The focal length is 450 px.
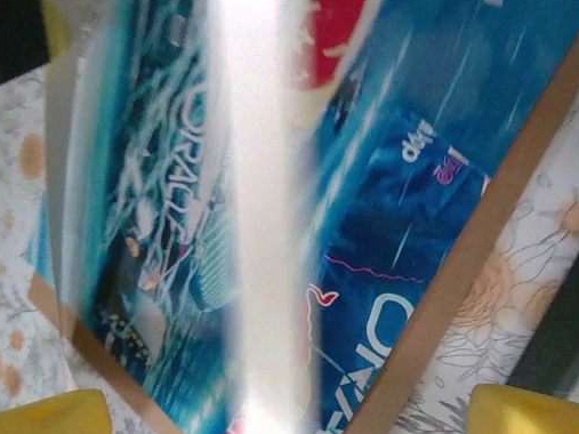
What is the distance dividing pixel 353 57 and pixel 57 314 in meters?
0.30

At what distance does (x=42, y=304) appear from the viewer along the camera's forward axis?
363mm

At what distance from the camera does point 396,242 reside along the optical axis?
211 mm

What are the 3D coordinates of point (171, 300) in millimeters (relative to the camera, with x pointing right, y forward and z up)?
(-76, 286, -55)

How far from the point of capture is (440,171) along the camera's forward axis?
20.2 centimetres

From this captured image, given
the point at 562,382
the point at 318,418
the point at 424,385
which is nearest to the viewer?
the point at 562,382

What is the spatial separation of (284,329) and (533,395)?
0.17 m

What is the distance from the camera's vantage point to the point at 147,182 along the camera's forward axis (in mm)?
300

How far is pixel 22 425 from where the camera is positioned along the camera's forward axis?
0.07 metres

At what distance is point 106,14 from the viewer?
33.0 centimetres

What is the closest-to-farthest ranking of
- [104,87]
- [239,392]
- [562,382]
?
[562,382] → [239,392] → [104,87]

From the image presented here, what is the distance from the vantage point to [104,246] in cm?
32.3

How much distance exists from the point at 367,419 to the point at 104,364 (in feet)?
0.67

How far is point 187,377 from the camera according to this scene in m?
0.28

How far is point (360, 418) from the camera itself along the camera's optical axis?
8.54 inches

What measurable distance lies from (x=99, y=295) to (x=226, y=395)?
0.13 meters

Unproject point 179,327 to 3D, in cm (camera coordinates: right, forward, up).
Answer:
(-7.0, 28.1, -7.1)

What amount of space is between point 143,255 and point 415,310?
18.5cm

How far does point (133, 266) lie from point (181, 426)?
111 mm

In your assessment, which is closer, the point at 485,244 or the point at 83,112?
the point at 485,244

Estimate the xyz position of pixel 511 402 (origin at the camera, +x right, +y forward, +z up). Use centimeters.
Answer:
(4.0, 7.8, -3.3)

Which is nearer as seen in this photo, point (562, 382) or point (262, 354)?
point (562, 382)

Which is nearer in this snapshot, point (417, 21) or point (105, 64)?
point (417, 21)
